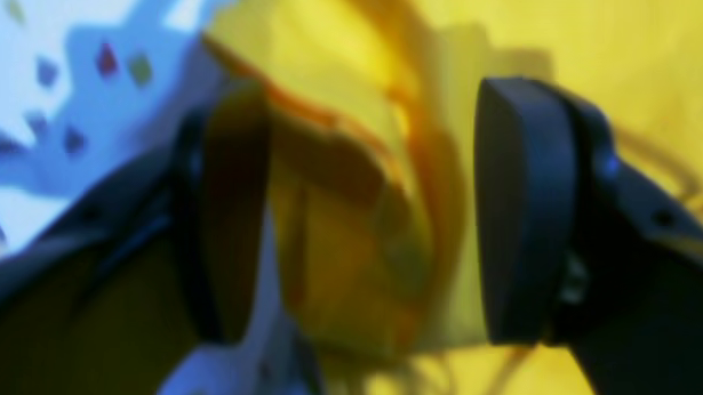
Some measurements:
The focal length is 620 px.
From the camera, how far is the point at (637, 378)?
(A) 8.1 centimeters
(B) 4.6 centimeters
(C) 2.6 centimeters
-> A
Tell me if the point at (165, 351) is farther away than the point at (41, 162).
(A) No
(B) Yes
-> A
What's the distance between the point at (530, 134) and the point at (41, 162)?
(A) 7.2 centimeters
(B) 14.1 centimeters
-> B
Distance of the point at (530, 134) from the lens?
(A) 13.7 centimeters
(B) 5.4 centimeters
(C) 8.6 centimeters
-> C
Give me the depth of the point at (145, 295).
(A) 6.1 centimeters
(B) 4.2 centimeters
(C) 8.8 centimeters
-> C
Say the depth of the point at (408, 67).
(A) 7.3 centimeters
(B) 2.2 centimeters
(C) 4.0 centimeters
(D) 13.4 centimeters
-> D
